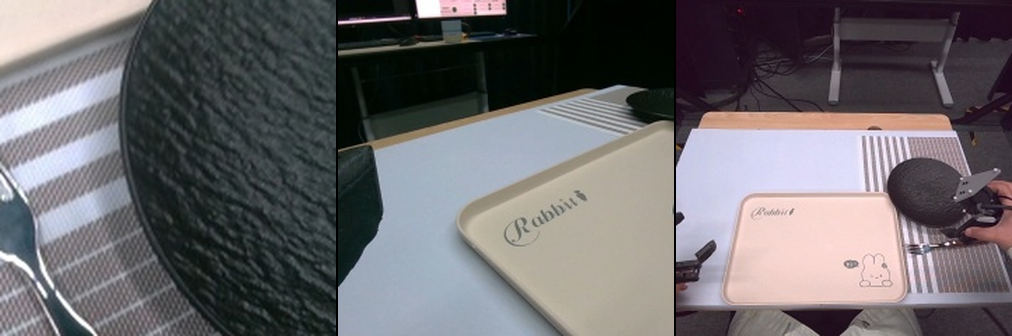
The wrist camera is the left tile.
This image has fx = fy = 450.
What is the true 3D distance from the point at (13, 61) to the fork at pixel (38, 278)? Reply in plain English.
roughly 9.1cm
Range to the fork at pixel (38, 278)? Reply in plain English.
Its depth is about 16.9cm.
How far do you reckon the point at (100, 115) is from the point at (44, 235)? Reply in plain English.
It's about 5.6cm.
Please report the distance between the lens and the point at (204, 57). Reply in plain English.
Around 19.4cm.
camera to the point at (131, 133) distance pls
Reply in plain English.
About 17.1cm from the camera.
If you stretched a string from the point at (100, 220) straight to the point at (63, 77), how long would it be? Reply in plain English.
Around 6.5cm, point to point.
